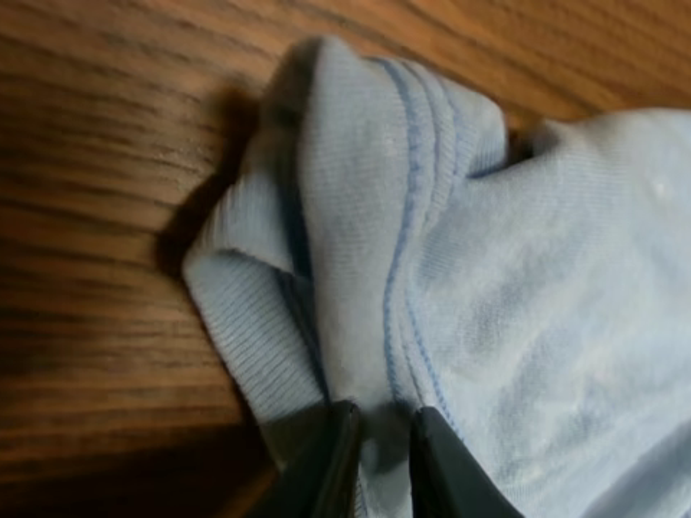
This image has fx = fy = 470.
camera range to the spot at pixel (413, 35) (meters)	0.097
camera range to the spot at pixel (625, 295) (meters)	0.129
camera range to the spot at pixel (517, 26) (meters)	0.110
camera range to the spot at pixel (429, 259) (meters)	0.097
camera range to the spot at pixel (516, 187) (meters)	0.100
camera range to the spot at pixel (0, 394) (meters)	0.072
